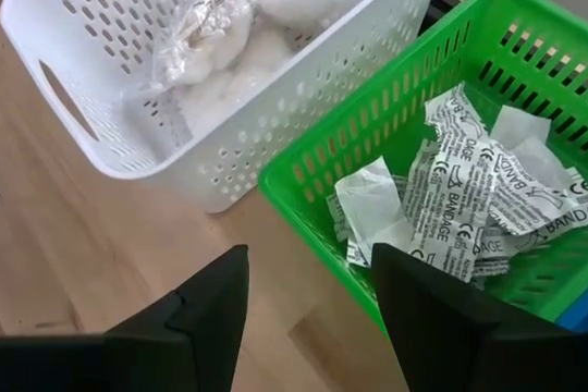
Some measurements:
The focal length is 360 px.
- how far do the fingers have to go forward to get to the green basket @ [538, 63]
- 0.084 m
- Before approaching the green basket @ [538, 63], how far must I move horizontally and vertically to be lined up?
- 0.112 m to the right, 0.056 m up
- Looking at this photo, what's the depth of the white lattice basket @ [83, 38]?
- 0.209 m
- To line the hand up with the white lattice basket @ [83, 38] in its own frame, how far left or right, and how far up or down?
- 0.130 m to the left, 0.070 m up
